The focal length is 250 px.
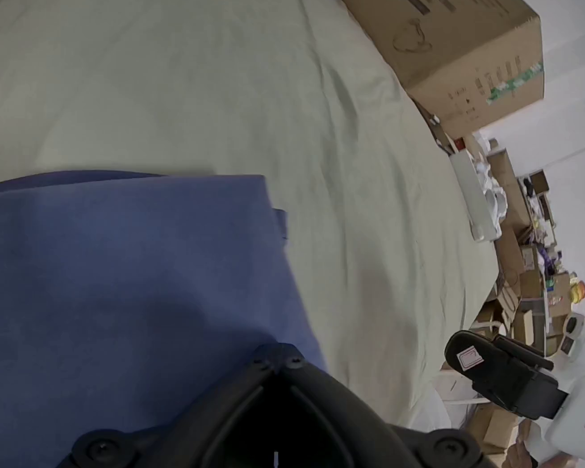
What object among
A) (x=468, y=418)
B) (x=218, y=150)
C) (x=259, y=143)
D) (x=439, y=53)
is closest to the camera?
(x=218, y=150)

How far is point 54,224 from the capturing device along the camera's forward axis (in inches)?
3.07

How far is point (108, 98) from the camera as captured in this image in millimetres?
112

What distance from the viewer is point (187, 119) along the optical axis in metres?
0.14

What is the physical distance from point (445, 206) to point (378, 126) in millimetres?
231

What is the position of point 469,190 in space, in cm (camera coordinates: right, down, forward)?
(51.8, -13.1, 62.6)

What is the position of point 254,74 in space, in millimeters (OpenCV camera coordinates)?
(-32, -144, 199)

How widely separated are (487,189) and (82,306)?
0.88 m

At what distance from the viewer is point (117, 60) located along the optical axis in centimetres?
12.0

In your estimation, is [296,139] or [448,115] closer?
[296,139]

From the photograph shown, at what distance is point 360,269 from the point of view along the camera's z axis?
0.672ft

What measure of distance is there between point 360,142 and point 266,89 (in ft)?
0.41

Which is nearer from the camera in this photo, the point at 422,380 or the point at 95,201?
the point at 95,201

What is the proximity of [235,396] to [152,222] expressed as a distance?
0.09 meters

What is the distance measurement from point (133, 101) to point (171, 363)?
15.1cm

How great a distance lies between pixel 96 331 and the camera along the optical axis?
0.263 ft

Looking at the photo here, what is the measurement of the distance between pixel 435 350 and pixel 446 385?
1.69 metres

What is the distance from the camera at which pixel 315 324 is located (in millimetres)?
159

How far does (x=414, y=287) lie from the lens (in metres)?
0.26

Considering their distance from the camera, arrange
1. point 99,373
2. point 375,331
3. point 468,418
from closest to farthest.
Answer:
1. point 99,373
2. point 375,331
3. point 468,418

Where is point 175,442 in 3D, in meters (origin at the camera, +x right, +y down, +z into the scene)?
(-0.028, 0.051, 0.044)

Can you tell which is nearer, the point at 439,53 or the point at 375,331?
the point at 375,331

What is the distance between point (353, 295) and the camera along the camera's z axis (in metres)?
0.19
